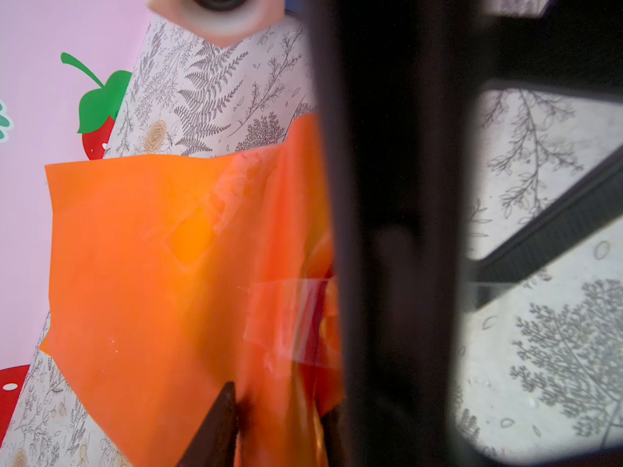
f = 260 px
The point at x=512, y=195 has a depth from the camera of 138 millimeters.
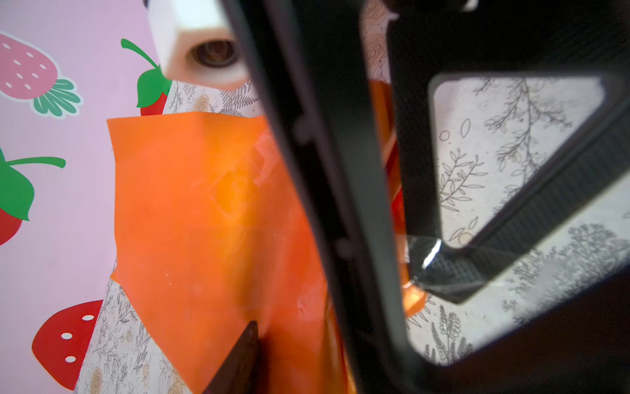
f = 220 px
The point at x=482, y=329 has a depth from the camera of 114 millimeters.
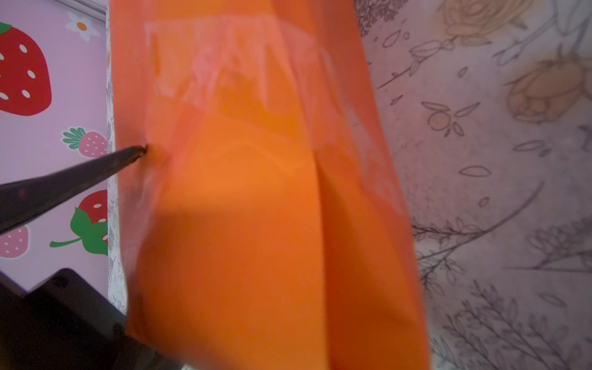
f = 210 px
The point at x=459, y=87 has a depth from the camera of 85 millimeters.
